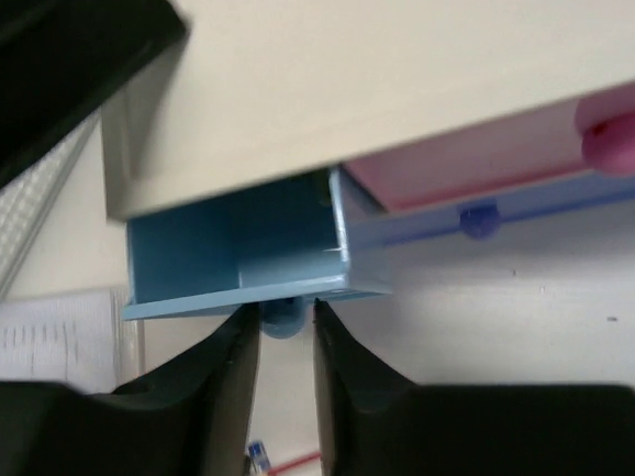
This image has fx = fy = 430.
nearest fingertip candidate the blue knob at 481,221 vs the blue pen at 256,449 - The blue knob
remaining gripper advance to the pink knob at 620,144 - 2.0cm
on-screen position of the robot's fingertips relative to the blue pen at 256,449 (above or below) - Above
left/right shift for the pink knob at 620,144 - Right 9.5cm
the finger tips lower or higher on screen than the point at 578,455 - Higher
